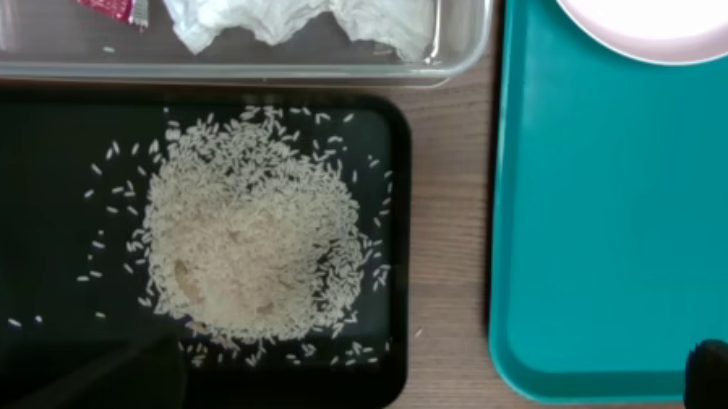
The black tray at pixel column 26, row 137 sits 0.32 meters from the gripper's fingertips.
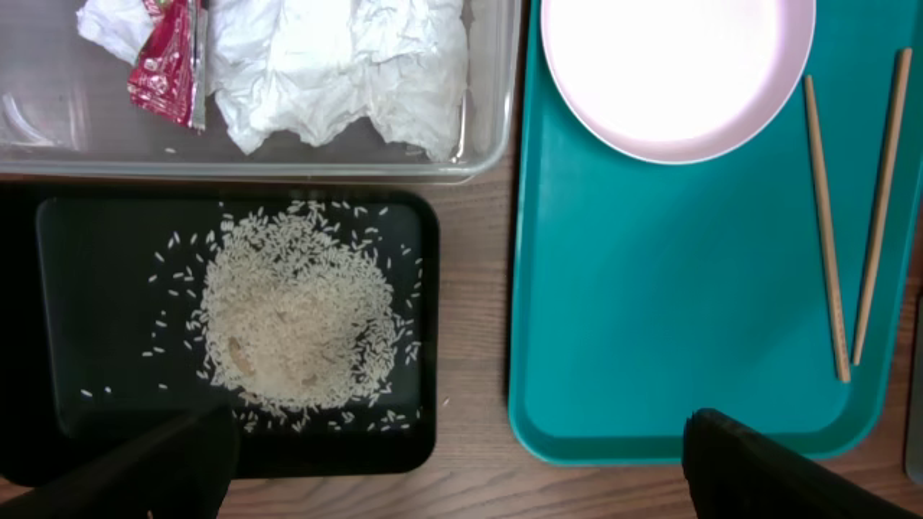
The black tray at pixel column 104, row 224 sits 0.32 meters from the gripper's fingertips.
